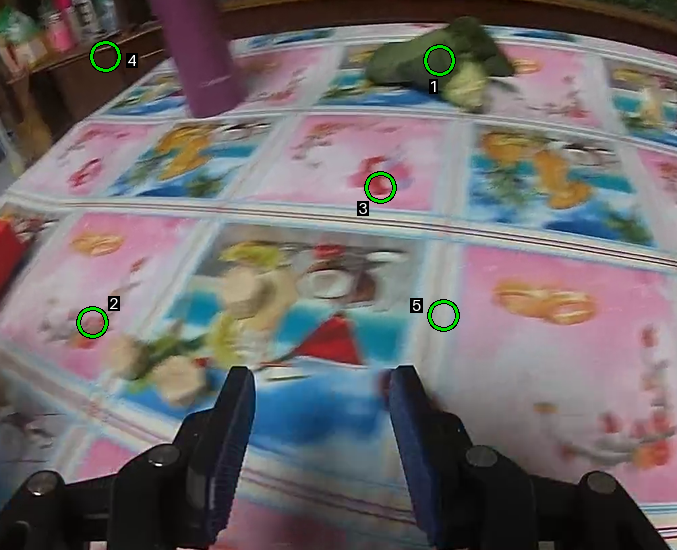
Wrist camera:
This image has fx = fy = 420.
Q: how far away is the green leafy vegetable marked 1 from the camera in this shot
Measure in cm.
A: 31.5 cm.
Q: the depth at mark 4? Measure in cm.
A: 117.0 cm.
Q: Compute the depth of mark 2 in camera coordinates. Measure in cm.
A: 21.3 cm.
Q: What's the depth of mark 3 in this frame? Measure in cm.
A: 26.1 cm.
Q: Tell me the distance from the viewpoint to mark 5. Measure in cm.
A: 18.8 cm.
